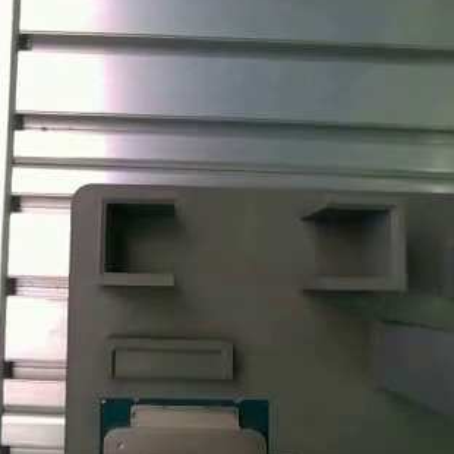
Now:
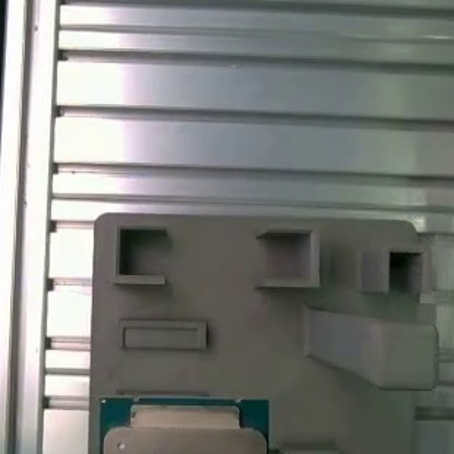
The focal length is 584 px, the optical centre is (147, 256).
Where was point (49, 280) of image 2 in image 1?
[8, 280]
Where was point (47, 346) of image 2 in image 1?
[6, 373]
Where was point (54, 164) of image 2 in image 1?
[17, 117]
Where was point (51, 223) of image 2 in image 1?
[12, 199]
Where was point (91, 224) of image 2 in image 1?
[68, 201]
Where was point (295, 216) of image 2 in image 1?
[356, 189]
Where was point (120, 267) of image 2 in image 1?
[108, 260]
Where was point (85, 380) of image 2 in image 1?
[59, 421]
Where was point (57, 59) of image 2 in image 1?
out of view
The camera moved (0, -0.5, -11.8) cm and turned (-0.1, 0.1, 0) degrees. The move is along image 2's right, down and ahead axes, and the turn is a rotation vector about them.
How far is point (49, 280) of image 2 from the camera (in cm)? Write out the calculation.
Match in image 1: (8, 280)
Lens distortion: small
With the camera's turn undone = (8, 280) rotated by (0.1, -0.1, 0) degrees = (7, 279)
Disparity in x = 7 - 49 = -42 px
Pixels from centre = 7 - 147 = -140 px
Depth = (focal length * move right - pixels from centre * move ahead) / disparity = (584 * 0 - (-140) * (-11.8)) / (-42) = (0 - 1652) / (-42) = -1652 / (-42) = 39.3 cm
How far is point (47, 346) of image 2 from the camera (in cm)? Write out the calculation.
Match in image 1: (6, 373)
Lens distortion: small
With the camera's turn undone = (6, 373) rotated by (0.1, -0.1, 0) degrees = (5, 372)
Disparity in x = 5 - 47 = -42 px
Pixels from centre = 5 - 147 = -142 px
Depth = (focal length * move right - pixels from centre * move ahead) / disparity = (584 * 0 - (-142) * (-11.8)) / (-42) = (0 - 1675.6) / (-42) = -1675.6 / (-42) = 39.9 cm
